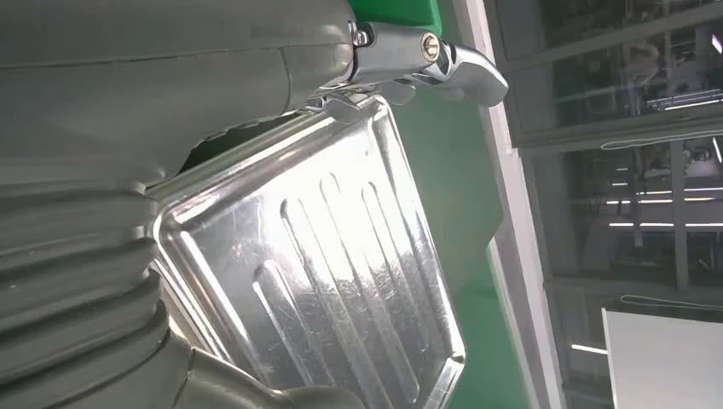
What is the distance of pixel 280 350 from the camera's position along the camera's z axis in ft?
0.726

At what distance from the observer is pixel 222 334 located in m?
0.188

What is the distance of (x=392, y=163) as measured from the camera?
1.075 feet

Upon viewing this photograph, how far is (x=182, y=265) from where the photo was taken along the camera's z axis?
0.174 m

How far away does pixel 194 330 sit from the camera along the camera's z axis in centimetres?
17.6

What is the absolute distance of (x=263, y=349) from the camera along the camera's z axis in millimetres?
212
